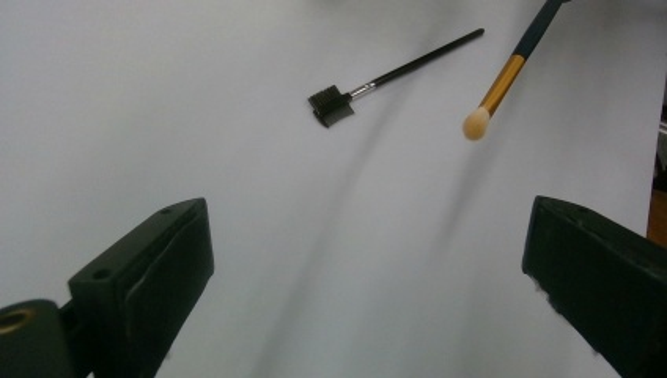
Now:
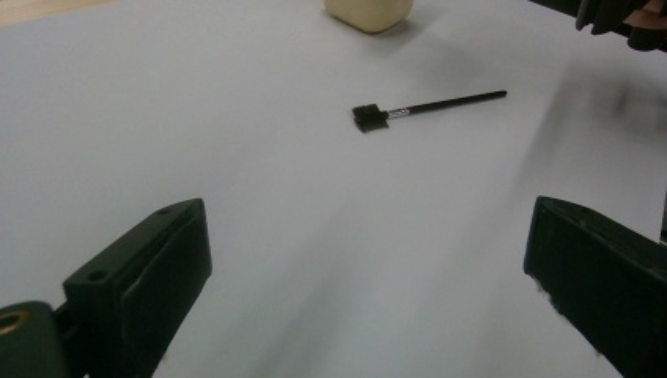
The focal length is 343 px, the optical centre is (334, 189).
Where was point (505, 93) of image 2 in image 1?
[482, 32]
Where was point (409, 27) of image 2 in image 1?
out of view
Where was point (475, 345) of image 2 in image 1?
[471, 361]
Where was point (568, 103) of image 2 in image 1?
[553, 30]
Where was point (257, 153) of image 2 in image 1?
[211, 183]
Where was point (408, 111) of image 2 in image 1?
[373, 84]
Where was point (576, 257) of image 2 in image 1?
on the gripper
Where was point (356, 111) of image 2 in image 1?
[313, 101]
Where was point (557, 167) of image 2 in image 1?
[544, 124]
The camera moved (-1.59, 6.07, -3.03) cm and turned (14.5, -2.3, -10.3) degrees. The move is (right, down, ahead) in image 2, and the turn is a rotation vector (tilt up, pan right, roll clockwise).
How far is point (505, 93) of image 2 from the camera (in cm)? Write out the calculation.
Same point in image 1: (482, 32)
Lens distortion: small
Without the rotation = (482, 32) rotated by (-14.5, 2.3, 10.3) degrees = (505, 153)
Shift in y = 153 - 93 = 60 px
Pixels from centre = 153 - 189 = -36 px
Depth = (focal length * move down - pixels from centre * move ahead) / shift = (343 * 6.07 - (-36) * (-3.03)) / 60 = (2082.01 - 109.08) / 60 = 1972.93 / 60 = 32.9 cm
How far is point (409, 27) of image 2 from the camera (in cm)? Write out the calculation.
Same point in image 1: out of view, so can't triangulate
Estimated depth ≈ 38.8 cm
